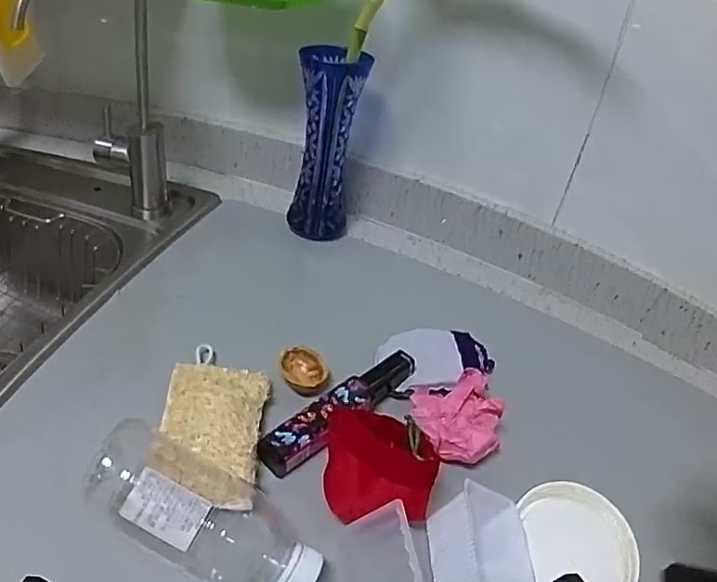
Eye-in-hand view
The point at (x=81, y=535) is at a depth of 276 mm.
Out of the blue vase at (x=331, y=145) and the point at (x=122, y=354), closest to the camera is the point at (x=122, y=354).
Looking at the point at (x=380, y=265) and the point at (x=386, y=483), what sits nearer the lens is the point at (x=386, y=483).
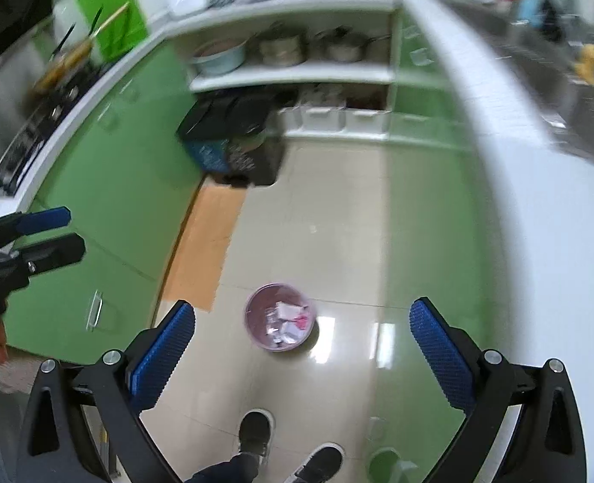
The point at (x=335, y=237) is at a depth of 1066 mm.
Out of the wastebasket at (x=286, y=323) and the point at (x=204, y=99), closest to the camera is the wastebasket at (x=286, y=323).
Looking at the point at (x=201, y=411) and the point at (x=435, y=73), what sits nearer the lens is the point at (x=435, y=73).
